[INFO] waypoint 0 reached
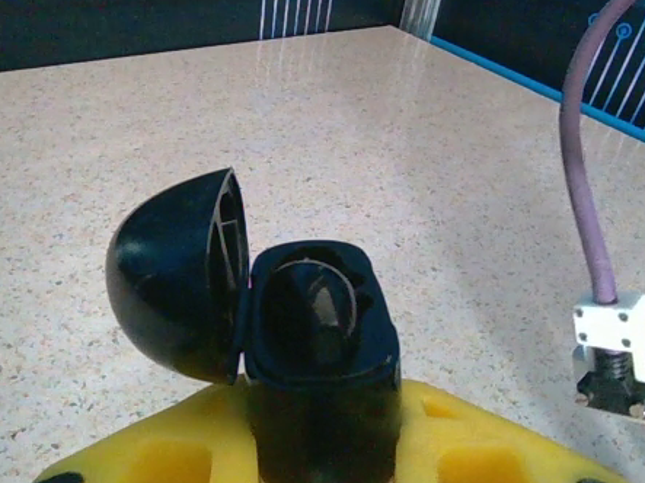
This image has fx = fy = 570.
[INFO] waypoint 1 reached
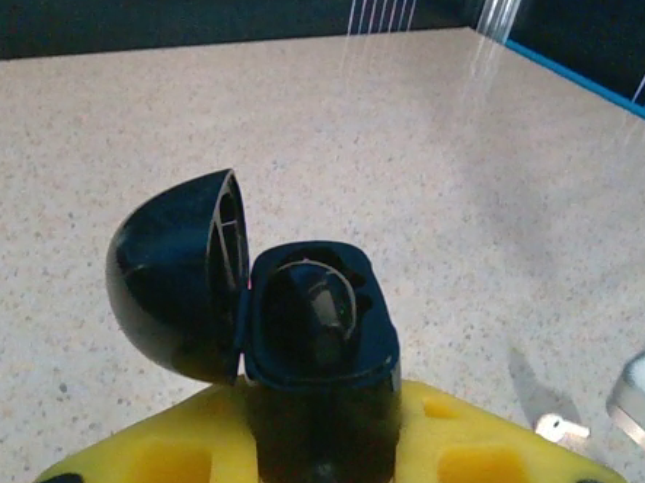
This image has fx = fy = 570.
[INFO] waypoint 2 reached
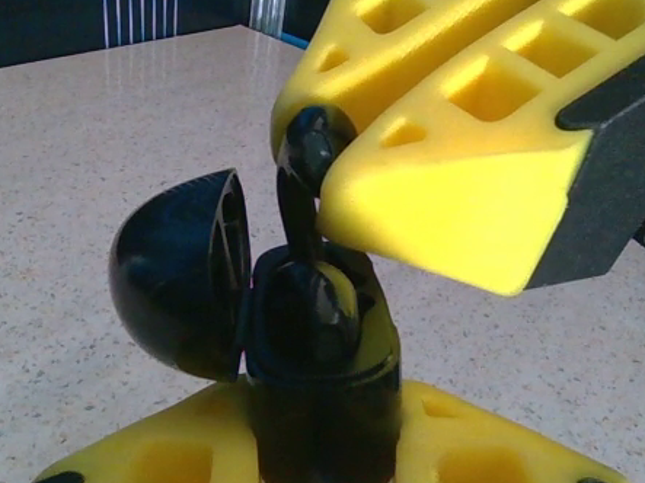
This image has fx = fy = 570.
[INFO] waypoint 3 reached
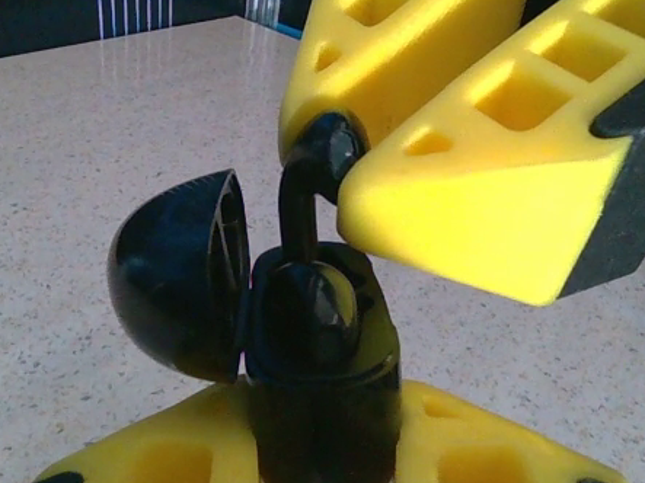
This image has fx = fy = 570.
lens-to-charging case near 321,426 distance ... 7 centimetres
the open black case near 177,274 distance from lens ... 6 centimetres
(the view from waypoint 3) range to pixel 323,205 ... 46 centimetres
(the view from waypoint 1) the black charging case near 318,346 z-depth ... 7 centimetres
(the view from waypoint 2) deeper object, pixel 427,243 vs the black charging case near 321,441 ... Pixel 427,243
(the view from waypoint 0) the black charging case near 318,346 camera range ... 7 centimetres
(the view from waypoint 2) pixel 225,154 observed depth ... 52 centimetres
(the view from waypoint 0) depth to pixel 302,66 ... 65 centimetres
